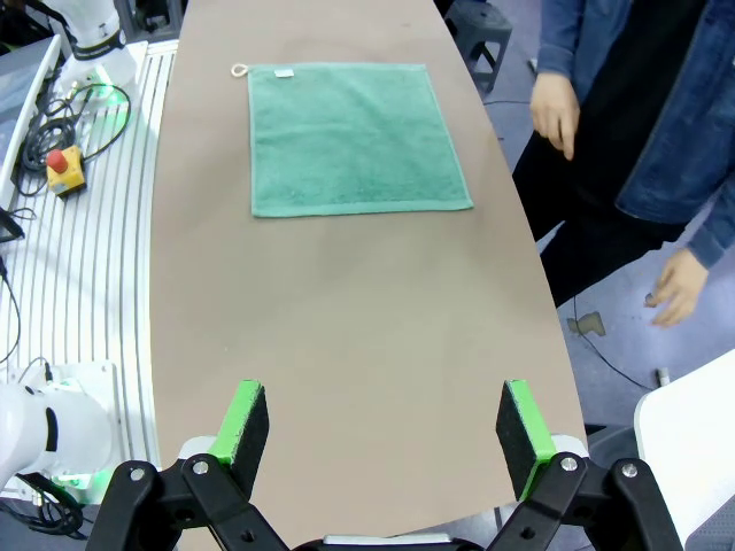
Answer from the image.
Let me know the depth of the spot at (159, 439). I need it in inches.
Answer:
18.2 in.
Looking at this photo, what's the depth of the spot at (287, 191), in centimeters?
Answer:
61.1 cm.
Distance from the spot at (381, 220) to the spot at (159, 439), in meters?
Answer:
0.440 m.
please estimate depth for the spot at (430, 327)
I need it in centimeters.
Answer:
57.5 cm.
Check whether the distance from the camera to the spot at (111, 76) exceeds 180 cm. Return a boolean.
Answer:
False
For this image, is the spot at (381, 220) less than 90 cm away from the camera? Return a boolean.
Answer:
True
